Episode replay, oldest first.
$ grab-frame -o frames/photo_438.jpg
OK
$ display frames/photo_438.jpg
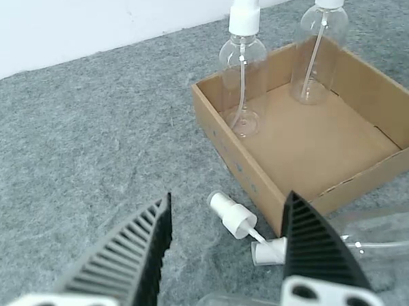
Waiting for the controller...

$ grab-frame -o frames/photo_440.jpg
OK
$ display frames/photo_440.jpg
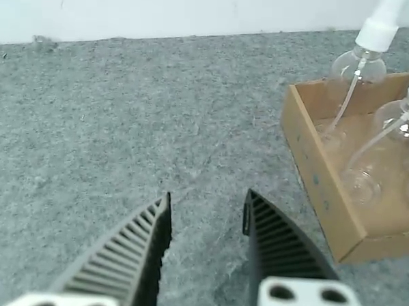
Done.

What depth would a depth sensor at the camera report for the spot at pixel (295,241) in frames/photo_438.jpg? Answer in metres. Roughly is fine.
The camera is separated from the spot at pixel (295,241) in frames/photo_438.jpg by 0.09 m.

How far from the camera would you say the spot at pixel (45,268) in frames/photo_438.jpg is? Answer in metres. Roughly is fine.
The spot at pixel (45,268) in frames/photo_438.jpg has a depth from the camera of 0.27 m.

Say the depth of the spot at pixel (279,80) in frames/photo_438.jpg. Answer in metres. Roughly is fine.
The distance from the camera to the spot at pixel (279,80) in frames/photo_438.jpg is 0.37 m.

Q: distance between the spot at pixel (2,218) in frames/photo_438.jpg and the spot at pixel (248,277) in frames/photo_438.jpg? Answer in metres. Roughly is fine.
A straight line from the spot at pixel (2,218) in frames/photo_438.jpg to the spot at pixel (248,277) in frames/photo_438.jpg would be 0.25 m long.

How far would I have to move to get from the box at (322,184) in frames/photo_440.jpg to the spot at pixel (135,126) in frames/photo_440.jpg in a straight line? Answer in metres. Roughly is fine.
The direct distance between the box at (322,184) in frames/photo_440.jpg and the spot at pixel (135,126) in frames/photo_440.jpg works out to 0.21 m.

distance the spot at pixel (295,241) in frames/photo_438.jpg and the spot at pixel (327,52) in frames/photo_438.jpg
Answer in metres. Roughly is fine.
A string stretched from the spot at pixel (295,241) in frames/photo_438.jpg to the spot at pixel (327,52) in frames/photo_438.jpg would measure 0.27 m.

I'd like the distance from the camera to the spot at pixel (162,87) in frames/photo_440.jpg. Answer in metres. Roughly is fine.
In camera coordinates, the spot at pixel (162,87) in frames/photo_440.jpg has a depth of 0.39 m.

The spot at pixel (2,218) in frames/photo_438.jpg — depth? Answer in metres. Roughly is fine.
From where the picture was taken, the spot at pixel (2,218) in frames/photo_438.jpg is about 0.31 m away.

